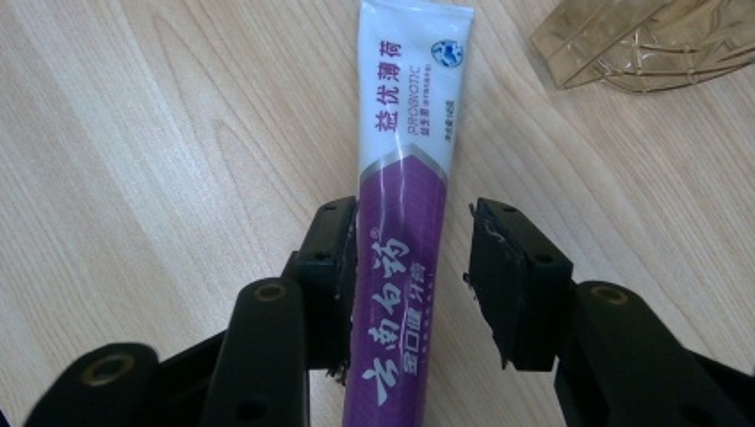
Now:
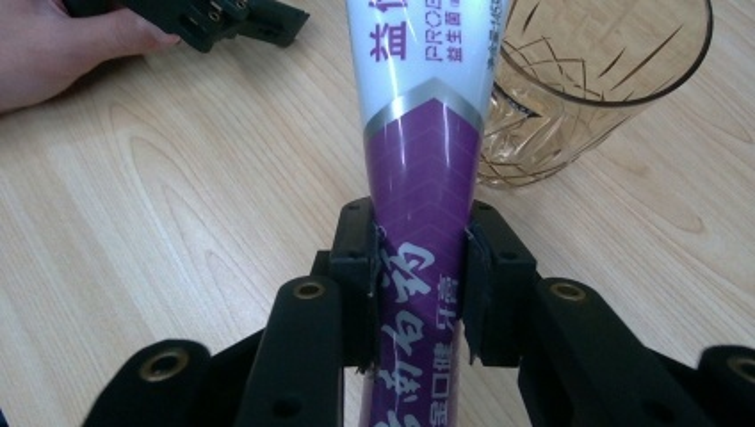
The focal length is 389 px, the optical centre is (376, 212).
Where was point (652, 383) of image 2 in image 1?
on the gripper
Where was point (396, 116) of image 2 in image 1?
moved
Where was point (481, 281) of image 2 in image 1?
on the gripper
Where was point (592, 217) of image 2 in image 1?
[723, 148]
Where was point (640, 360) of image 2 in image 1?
on the gripper
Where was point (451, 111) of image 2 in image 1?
moved
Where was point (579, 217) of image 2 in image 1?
[708, 145]
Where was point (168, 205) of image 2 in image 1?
[161, 46]
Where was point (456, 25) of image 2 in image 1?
moved
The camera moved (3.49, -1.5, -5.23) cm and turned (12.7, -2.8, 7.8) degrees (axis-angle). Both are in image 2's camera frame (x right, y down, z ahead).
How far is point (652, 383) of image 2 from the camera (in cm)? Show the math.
In image 1: it moves with the camera, so can't triangulate
Estimated depth ≈ 5.0 cm
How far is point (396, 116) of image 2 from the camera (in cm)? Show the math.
In image 1: it moved, so can't triangulate
Estimated depth ≈ 8.1 cm
